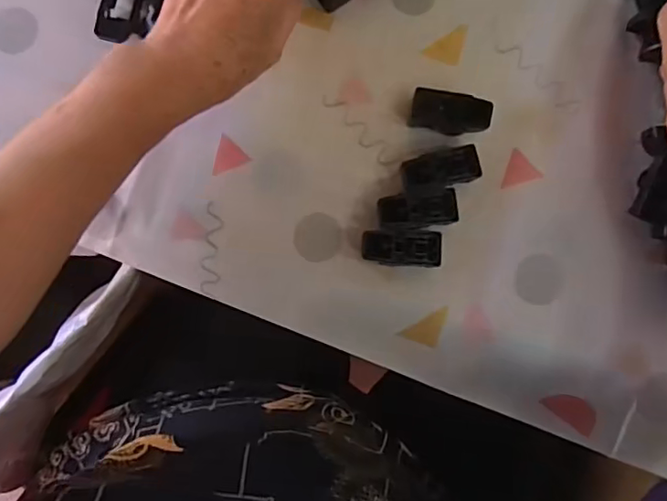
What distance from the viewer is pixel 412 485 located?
0.41 metres

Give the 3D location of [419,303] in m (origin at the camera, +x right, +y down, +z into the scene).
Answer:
(0.055, 0.034, 0.368)

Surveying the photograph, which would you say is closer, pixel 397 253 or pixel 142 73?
pixel 142 73

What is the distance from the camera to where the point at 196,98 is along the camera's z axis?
0.30 meters

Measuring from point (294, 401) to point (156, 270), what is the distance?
0.14m

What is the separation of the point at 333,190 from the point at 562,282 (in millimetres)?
159

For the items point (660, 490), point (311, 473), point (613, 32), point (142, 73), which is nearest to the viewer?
point (142, 73)

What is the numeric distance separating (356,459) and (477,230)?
0.17m

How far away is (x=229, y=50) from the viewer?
306 millimetres

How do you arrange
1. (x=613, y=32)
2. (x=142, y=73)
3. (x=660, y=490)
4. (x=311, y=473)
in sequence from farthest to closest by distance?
(x=660, y=490), (x=613, y=32), (x=311, y=473), (x=142, y=73)

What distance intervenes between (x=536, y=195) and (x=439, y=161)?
7.3 cm

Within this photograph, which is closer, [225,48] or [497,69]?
[225,48]

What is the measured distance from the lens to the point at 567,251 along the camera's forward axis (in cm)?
37.2

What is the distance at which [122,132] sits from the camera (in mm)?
287

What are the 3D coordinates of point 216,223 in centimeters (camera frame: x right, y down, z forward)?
(-7.9, -1.8, 36.5)

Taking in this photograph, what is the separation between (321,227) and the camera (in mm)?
366

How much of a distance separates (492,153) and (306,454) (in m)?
0.23

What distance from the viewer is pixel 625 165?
1.247 ft

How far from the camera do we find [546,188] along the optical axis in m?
0.38

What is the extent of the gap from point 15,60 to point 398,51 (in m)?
0.26

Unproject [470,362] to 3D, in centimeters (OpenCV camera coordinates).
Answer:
(8.8, 7.3, 37.1)

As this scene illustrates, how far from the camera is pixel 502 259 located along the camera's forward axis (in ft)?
1.21

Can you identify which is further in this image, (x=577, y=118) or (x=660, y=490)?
(x=660, y=490)
